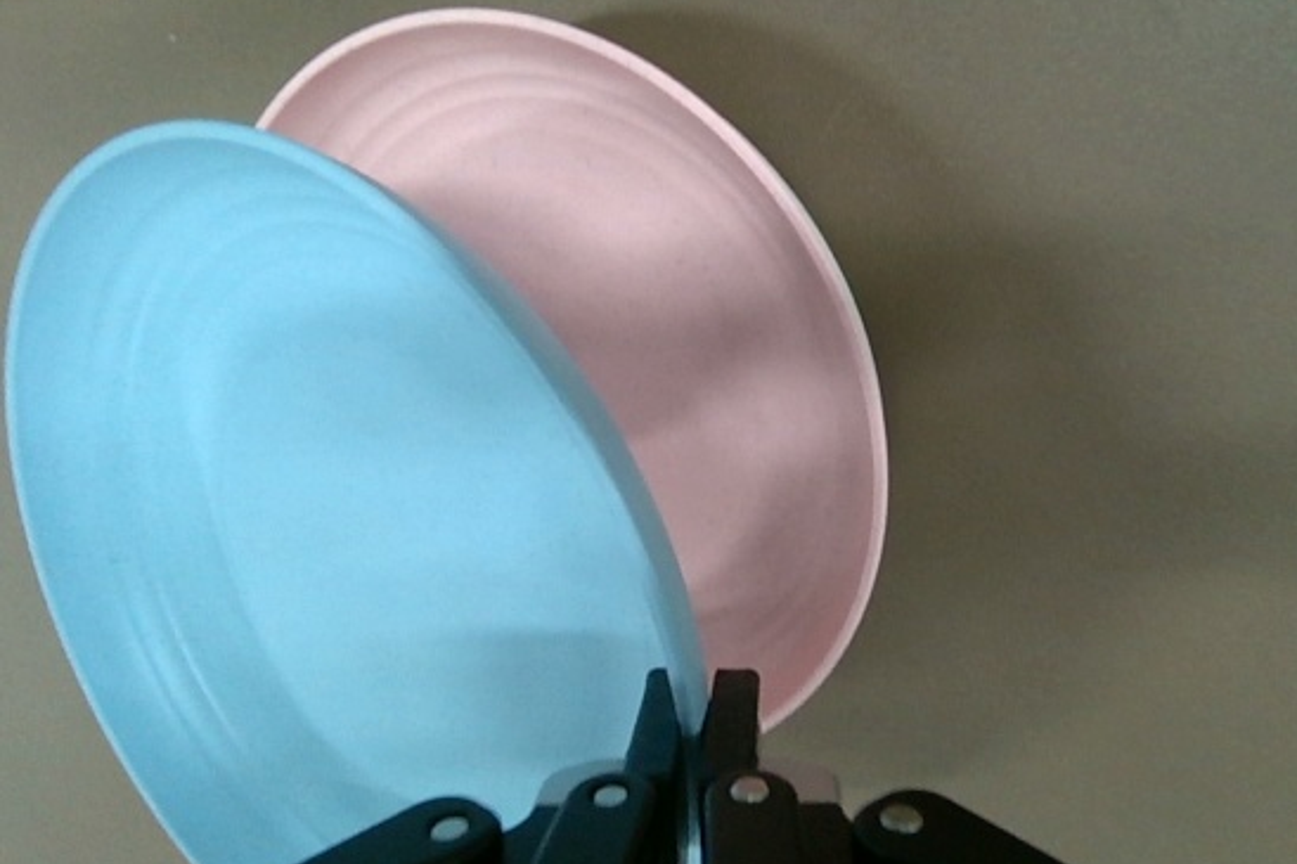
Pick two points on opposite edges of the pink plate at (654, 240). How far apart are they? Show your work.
Actual size ≈ 16.4 cm
Opposite edges: (410, 17), (873, 577)
Apparent size = √((873 − 410)² + (577 − 17)²) = 727 px
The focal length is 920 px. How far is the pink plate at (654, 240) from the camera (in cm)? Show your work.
Depth = focal length × actual size ÷ apparent size = 920 × 16.4 ÷ 727 = 20.8 cm
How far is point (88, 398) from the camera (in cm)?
20.4
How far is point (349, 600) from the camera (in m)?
0.212
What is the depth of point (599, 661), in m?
0.188
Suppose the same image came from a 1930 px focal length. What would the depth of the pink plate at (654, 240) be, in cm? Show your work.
Depth = focal length × actual size ÷ apparent size = 1930 × 16.4 ÷ 727 = 43.5 cm
